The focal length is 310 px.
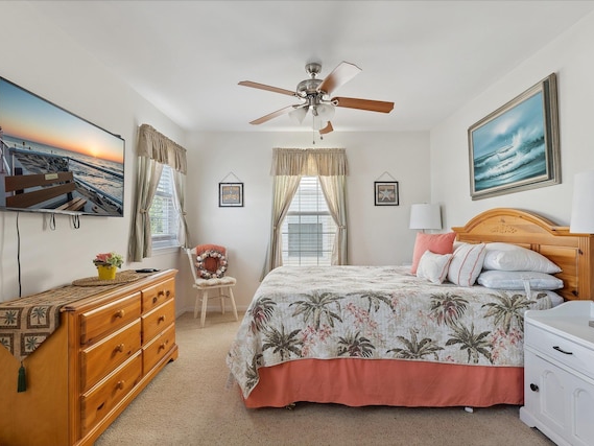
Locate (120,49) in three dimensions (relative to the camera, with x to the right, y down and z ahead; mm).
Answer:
(-1383, -1361, 2509)

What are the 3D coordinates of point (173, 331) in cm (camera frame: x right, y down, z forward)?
(-113, 99, 291)

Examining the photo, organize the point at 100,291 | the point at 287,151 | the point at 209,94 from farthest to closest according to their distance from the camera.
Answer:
the point at 287,151
the point at 209,94
the point at 100,291

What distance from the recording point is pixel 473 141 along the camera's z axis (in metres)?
3.38

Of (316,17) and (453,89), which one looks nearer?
(316,17)

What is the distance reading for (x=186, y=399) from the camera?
2261mm

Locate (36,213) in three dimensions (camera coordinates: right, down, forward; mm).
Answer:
(-1657, -60, 2045)

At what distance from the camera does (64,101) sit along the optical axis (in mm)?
2293

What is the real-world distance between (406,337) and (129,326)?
1842mm

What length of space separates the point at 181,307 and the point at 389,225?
3.20 m

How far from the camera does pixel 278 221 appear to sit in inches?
179

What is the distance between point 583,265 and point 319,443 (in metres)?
2.02

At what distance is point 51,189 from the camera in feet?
6.61

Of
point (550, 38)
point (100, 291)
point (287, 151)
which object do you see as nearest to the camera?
point (100, 291)

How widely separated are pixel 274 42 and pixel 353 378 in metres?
2.46

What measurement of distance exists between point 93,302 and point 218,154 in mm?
3264

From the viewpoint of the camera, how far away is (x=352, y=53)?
2.54 m

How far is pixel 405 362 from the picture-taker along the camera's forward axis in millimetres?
2039

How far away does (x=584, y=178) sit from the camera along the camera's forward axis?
5.21 feet

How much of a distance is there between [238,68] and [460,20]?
1.76 metres

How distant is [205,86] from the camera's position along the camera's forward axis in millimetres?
3155

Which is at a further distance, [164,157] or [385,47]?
[164,157]
